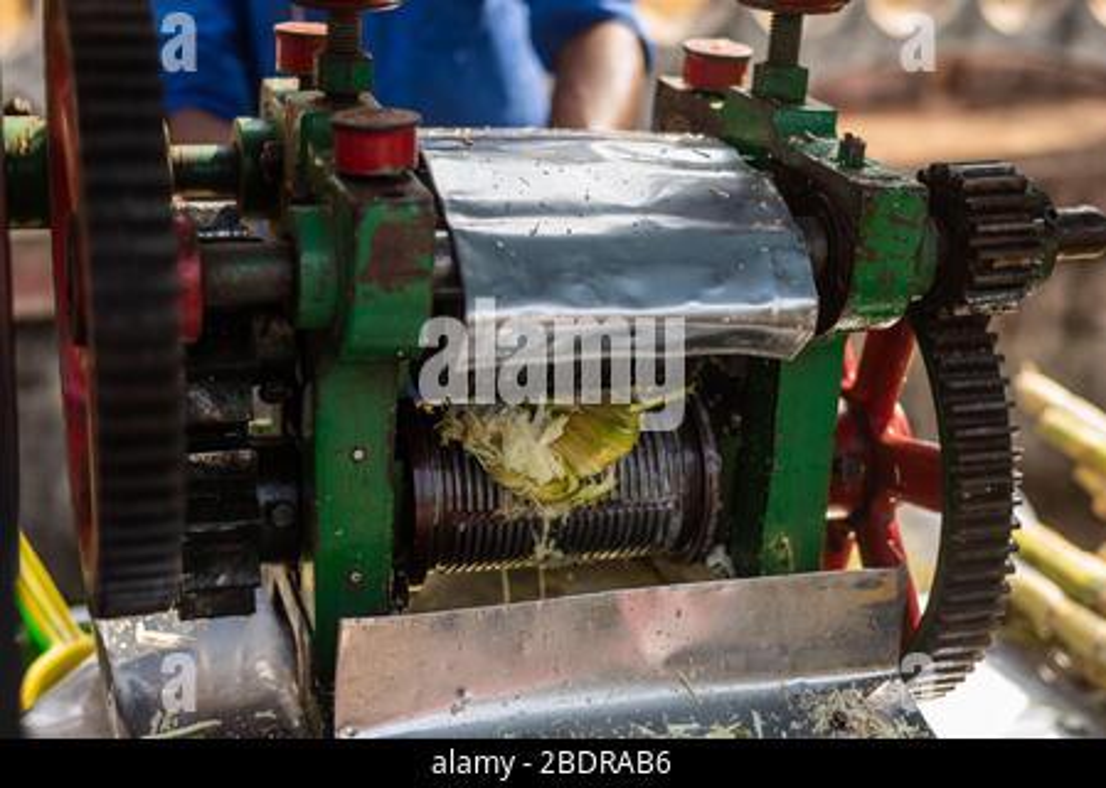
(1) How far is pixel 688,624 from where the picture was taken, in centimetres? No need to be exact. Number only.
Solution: 168
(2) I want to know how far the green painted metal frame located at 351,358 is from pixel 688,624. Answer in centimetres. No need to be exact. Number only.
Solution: 32
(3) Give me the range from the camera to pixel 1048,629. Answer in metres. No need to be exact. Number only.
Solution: 2.19
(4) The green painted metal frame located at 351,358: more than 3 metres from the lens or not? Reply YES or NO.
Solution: NO
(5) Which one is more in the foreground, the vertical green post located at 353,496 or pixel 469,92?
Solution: vertical green post located at 353,496
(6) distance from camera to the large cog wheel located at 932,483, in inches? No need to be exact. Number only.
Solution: 70
